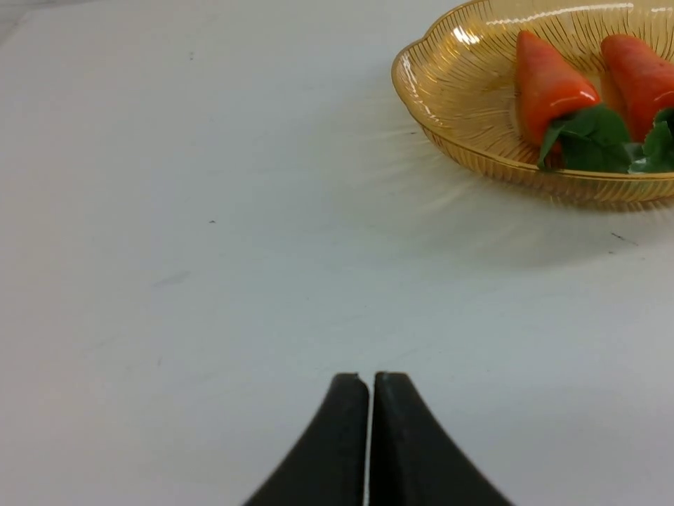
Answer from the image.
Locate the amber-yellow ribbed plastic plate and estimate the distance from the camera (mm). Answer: (465, 91), 423 millimeters
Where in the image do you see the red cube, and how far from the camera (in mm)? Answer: No red cube visible.
